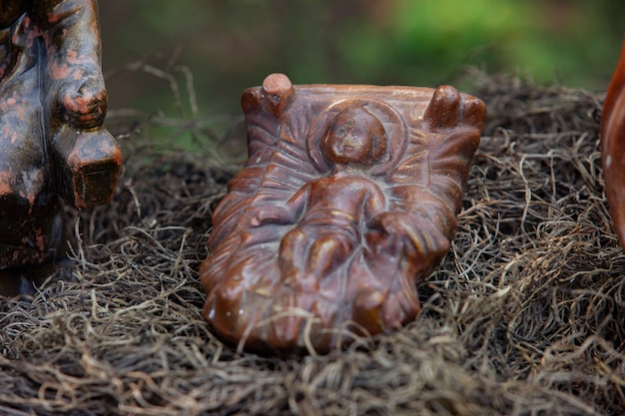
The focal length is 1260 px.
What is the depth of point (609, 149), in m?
0.462
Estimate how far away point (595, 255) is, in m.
0.507
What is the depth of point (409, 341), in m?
0.437
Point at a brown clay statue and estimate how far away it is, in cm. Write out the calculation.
Position in the image: (336, 211)
Edge pixels: (231, 341), (444, 86)
Apparent size = sqrt((444 - 231)**2 + (341 - 86)**2) = 332 px
Actual size ~ 12.5 cm
Depth = focal length * actual size / apparent size = 1260 * 12.5 / 332 = 47.4 cm
